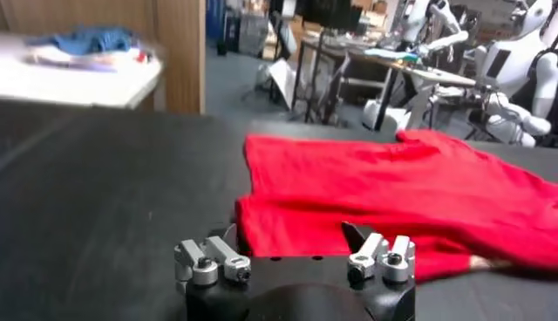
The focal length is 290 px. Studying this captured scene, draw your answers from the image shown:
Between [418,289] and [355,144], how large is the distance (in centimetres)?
29.0

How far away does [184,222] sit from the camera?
11.35 inches

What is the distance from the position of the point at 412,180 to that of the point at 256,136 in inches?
10.10

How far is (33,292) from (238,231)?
0.526ft

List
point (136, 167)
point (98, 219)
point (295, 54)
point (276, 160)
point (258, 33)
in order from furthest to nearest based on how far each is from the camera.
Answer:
1. point (258, 33)
2. point (295, 54)
3. point (276, 160)
4. point (136, 167)
5. point (98, 219)

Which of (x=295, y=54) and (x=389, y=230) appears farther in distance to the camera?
(x=295, y=54)

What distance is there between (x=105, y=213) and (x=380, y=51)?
1.999m

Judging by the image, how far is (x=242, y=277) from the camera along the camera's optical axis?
0.157 metres

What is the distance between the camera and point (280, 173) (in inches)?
15.65

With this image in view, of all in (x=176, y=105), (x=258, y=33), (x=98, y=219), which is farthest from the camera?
(x=258, y=33)

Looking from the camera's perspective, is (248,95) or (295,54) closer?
(248,95)

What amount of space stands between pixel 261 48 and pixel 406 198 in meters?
5.778

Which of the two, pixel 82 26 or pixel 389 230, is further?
pixel 82 26

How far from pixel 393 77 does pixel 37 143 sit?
2.366m

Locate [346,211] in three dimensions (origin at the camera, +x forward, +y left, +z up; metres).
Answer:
(0.320, -0.075, -0.056)

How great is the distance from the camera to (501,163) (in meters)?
0.523

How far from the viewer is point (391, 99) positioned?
3.057 m

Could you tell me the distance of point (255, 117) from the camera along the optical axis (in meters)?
2.807

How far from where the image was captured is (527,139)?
169.5cm

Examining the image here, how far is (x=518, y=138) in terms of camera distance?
167.1cm

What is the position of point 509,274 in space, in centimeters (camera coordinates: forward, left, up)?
(29.0, -23.6, -11.6)

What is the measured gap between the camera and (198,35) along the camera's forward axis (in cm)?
86.2

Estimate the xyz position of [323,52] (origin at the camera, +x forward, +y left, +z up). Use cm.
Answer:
(226.7, -35.3, 86.0)
